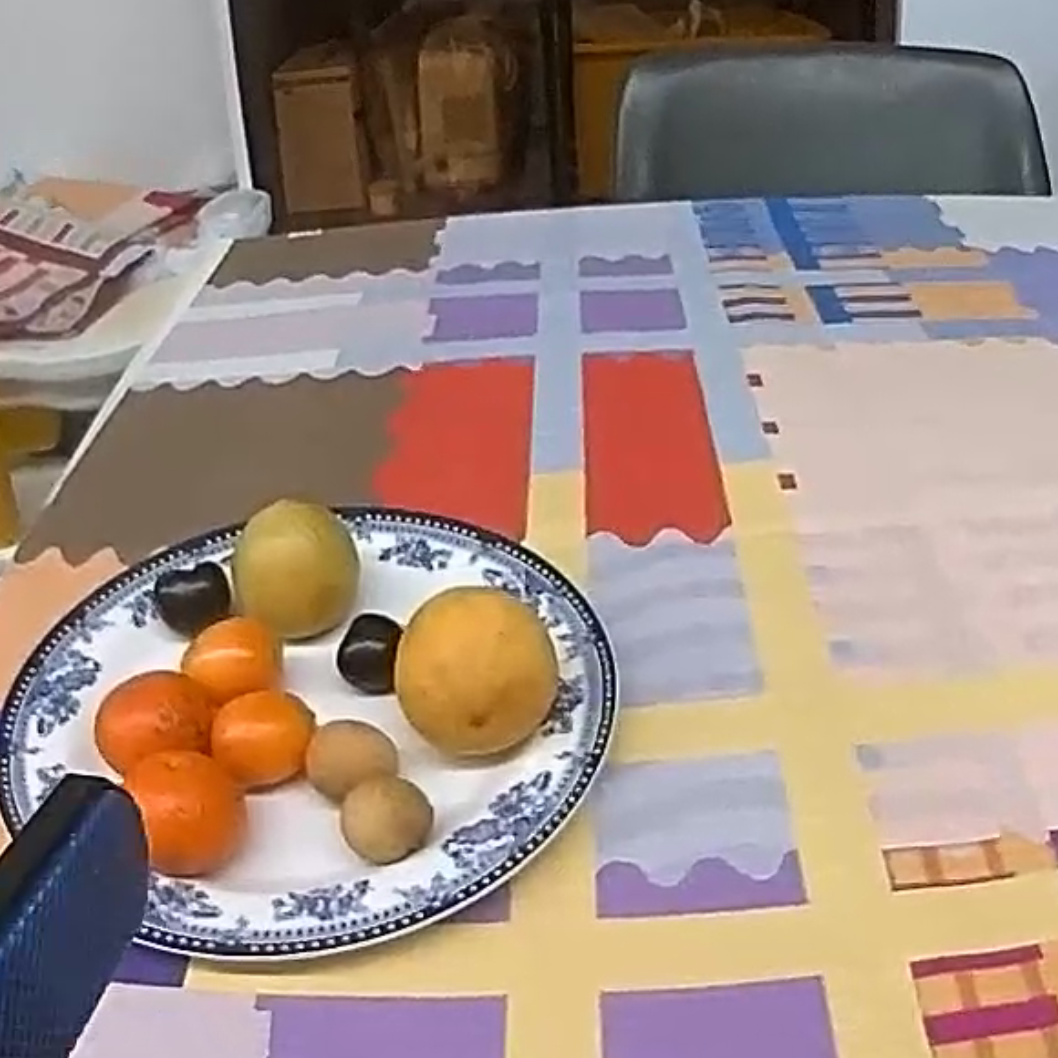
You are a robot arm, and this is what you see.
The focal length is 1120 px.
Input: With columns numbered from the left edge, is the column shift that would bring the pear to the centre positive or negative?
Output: positive
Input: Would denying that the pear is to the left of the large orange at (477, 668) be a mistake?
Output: yes
